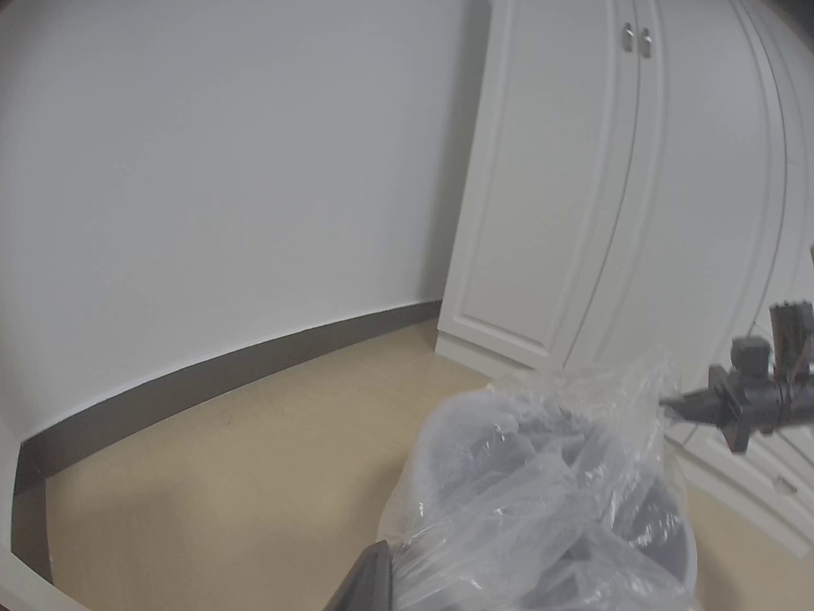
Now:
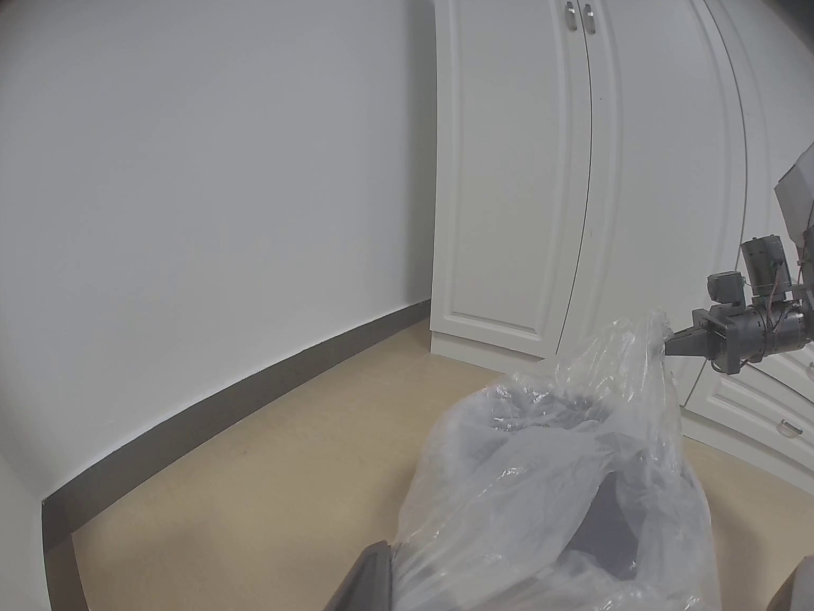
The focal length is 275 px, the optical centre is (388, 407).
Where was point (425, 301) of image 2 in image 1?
[436, 301]
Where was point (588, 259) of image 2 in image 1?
[608, 281]
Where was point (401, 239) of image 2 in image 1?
[422, 234]
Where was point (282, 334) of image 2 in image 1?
[286, 310]
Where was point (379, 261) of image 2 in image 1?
[396, 253]
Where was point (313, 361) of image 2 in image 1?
[314, 342]
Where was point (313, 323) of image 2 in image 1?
[319, 304]
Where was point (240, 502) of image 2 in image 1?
[215, 473]
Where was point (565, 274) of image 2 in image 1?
[582, 293]
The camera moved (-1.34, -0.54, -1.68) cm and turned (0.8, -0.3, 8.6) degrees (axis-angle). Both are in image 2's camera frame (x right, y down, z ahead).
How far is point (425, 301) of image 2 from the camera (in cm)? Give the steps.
In image 1: (436, 301)
Lens distortion: small
With the camera's turn undone = (436, 301) rotated by (-0.8, 0.3, -8.6) degrees = (421, 299)
Shift in x = 421 - 425 = -4 px, too small to triangulate
Depth ≈ 121.2 cm
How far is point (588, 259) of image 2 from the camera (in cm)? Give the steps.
In image 1: (608, 281)
Lens distortion: too large to triangulate
Depth ≈ 52.0 cm
